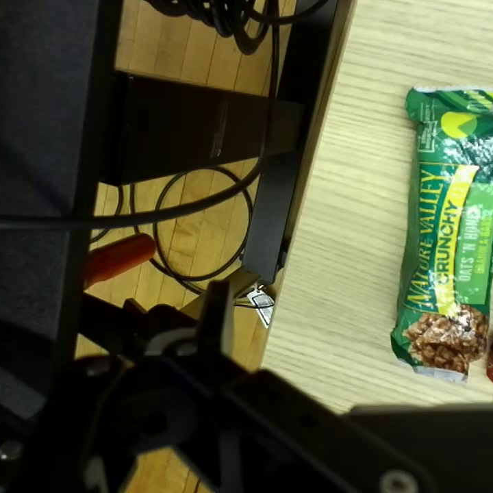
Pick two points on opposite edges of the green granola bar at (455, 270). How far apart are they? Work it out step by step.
Physical span ≈ 13.0 cm
Opposite edges: (448, 379), (467, 89)
Apparent span = √((467 - 448)² + (379 - 89)²) = 291 px
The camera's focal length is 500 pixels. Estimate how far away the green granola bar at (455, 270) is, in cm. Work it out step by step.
Depth = focal length · physical span / apparent span = 500 · 13.0 / 291 = 22.3 cm
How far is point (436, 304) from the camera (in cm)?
22.1
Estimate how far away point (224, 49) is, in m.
1.003
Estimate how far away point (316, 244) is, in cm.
25.7
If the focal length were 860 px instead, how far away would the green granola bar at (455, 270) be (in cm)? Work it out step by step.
Depth = focal length · physical span / apparent span = 860 · 13.0 / 291 = 38.4 cm
